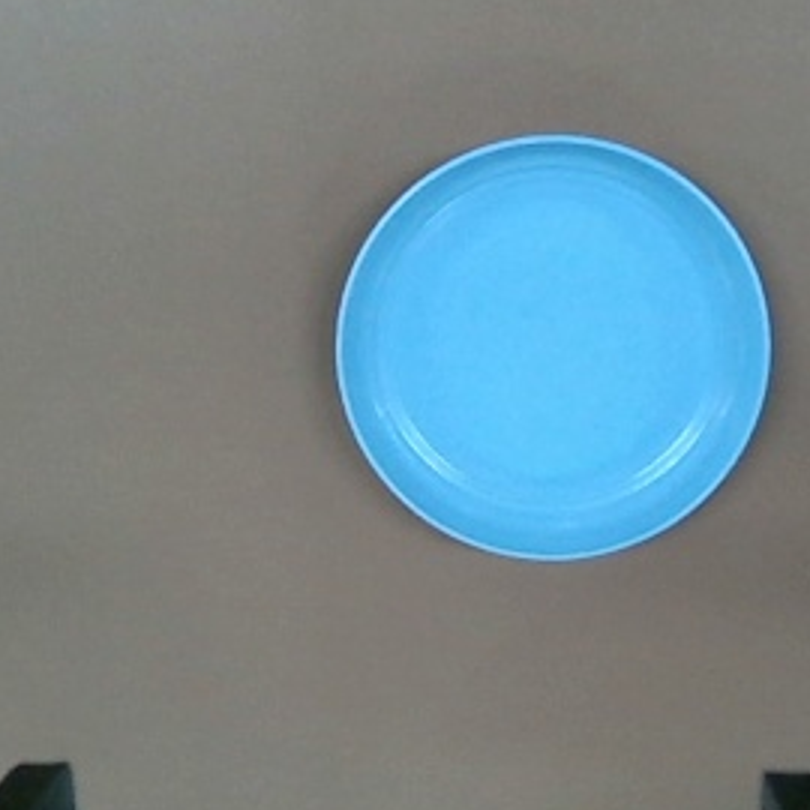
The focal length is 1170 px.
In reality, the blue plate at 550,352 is 201 millimeters wide.
